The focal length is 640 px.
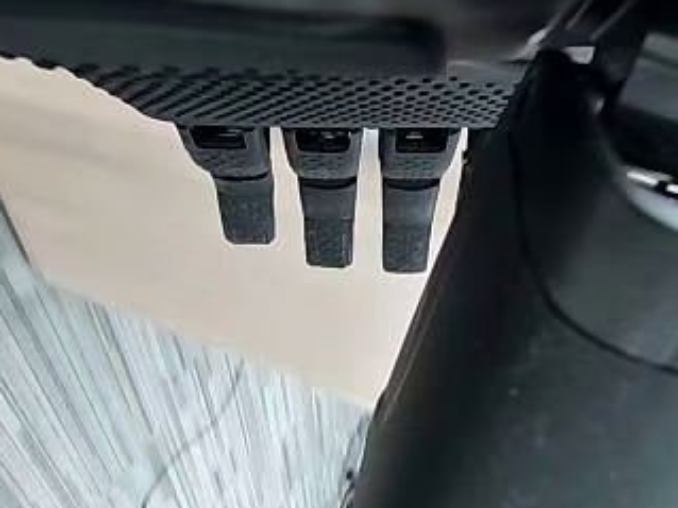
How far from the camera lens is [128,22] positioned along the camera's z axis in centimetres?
6.5

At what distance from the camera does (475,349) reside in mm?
67

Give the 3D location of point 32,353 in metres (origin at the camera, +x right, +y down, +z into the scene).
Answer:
(-0.428, 0.139, 0.948)

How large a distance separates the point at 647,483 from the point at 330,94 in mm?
67

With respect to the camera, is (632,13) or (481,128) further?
(481,128)

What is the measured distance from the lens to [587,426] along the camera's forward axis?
63 mm

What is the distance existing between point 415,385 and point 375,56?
3.8 cm

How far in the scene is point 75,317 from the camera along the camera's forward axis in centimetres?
97.8

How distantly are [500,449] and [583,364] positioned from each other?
0.047ft

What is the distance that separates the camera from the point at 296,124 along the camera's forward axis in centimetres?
11.4

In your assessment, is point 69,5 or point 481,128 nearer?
point 69,5

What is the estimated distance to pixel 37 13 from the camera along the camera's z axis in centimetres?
6.6

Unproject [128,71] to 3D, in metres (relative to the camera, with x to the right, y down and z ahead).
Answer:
(-0.025, -0.022, 0.081)

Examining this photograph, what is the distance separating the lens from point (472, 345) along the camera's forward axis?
0.067 meters

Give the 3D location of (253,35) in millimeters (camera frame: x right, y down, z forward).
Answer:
(-8, -22, 64)

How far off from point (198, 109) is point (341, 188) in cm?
6.8

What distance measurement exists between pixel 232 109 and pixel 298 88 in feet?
0.043

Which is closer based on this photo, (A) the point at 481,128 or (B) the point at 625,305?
(B) the point at 625,305

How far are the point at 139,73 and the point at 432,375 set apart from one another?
0.051 m

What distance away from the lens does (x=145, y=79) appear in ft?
0.277

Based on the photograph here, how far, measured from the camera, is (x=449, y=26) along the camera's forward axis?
60 millimetres
